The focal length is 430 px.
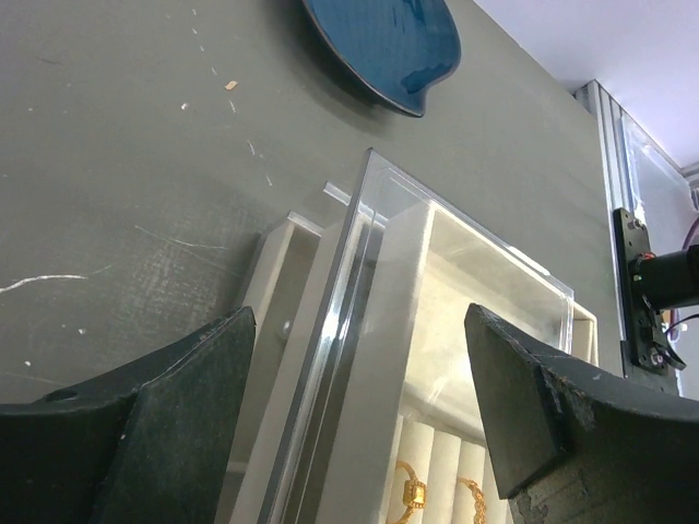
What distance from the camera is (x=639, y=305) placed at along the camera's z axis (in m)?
0.49

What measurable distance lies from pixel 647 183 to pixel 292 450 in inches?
28.07

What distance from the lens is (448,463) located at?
16.4 cm

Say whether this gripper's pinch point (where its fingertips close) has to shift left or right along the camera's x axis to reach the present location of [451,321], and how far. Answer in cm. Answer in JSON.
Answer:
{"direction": "right", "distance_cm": 4.3}

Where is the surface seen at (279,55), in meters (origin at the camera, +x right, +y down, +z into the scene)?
(-0.051, -0.140, 0.285)

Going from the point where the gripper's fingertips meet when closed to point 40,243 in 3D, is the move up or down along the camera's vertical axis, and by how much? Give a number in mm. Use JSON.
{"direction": "up", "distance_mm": 27}

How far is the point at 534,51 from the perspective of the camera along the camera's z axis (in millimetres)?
572

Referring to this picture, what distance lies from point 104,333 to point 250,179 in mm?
113

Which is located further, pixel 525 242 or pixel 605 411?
pixel 525 242

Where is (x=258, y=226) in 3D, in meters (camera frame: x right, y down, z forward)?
(-0.055, -0.021, 0.244)

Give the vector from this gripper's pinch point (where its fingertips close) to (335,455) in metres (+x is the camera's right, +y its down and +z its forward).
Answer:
(-0.007, 0.040, -0.018)

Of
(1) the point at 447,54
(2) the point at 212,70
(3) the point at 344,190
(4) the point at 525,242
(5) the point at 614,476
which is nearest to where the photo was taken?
(5) the point at 614,476

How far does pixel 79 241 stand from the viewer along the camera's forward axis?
18.9 centimetres

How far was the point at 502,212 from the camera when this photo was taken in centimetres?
39.3

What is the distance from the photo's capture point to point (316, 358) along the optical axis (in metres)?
0.13

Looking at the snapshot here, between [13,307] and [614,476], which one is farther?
[13,307]

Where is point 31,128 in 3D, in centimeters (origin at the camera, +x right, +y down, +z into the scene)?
(-14.5, -6.0, 18.9)

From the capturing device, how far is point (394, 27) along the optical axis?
351 mm

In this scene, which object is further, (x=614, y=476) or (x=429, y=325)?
(x=429, y=325)

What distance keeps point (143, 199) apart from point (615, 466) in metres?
0.21

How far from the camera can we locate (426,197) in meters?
0.18

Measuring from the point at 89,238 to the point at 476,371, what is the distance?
174mm

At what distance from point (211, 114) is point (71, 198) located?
0.09 meters

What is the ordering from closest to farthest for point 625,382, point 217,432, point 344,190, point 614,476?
point 614,476
point 625,382
point 217,432
point 344,190

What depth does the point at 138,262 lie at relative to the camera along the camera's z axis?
0.659 feet

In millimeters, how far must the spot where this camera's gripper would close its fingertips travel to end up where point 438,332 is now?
53

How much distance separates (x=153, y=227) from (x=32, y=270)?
5.3 cm
